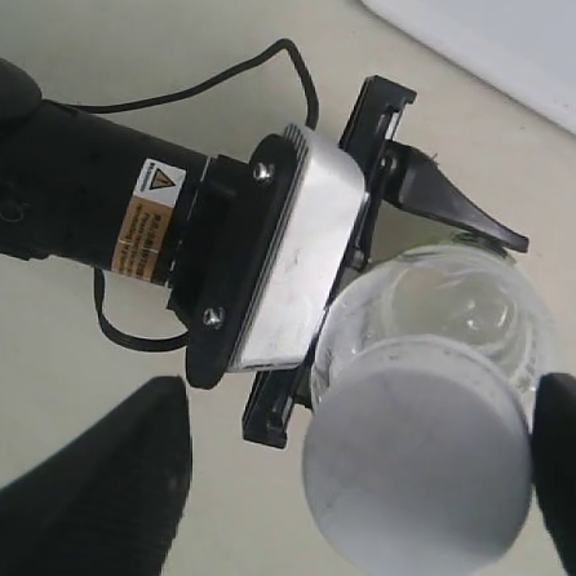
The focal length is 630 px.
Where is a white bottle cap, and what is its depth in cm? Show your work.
Pixel: (416, 450)
Edges: (304, 457), (530, 457)
Size in the image = 530 - 304 = 226 px
Real size ≈ 3.7 cm
Depth = focal length × real size / size in the image = 630 × 3.7 / 226 = 10.3 cm
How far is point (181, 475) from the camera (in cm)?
11.4
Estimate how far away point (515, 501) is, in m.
0.102
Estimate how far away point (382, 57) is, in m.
0.336
